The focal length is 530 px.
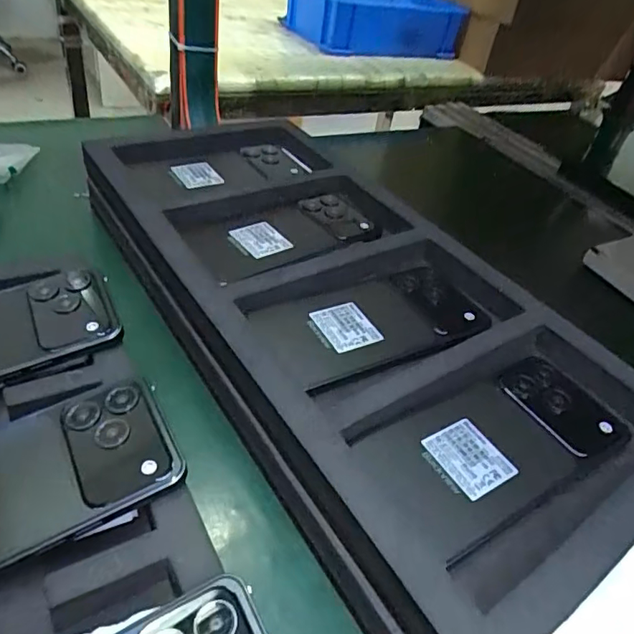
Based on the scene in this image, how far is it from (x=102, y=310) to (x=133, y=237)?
3.73 inches

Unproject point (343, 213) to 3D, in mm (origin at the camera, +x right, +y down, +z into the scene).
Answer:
(23, -90, 460)

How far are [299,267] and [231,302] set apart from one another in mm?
69

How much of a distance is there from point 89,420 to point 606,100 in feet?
3.983

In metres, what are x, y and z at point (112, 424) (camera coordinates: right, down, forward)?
(-0.107, 0.056, 0.275)

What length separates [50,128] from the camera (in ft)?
1.913

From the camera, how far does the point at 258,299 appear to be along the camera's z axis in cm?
34.7

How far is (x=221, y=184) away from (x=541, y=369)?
310 millimetres

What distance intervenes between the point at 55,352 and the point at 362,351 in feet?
0.616

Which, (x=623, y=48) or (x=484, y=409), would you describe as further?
(x=623, y=48)

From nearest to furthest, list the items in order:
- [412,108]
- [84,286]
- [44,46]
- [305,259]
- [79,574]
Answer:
[79,574] < [84,286] < [305,259] < [412,108] < [44,46]

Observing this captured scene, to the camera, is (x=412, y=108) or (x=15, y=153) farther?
(x=412, y=108)

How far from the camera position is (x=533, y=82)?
1.014 m

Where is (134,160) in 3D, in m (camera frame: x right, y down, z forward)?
(-0.167, -0.143, 0.481)

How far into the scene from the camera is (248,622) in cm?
21.4

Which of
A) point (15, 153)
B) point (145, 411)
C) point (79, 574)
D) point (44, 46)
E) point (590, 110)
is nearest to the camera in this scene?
point (79, 574)

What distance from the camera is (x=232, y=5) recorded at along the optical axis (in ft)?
3.365

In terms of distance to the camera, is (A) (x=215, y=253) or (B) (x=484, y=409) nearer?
(B) (x=484, y=409)

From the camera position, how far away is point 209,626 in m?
0.207

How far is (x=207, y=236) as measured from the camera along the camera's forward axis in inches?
16.09

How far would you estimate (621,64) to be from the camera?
3.408 feet

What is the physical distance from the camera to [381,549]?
0.229 metres

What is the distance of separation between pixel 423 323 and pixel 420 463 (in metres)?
0.115
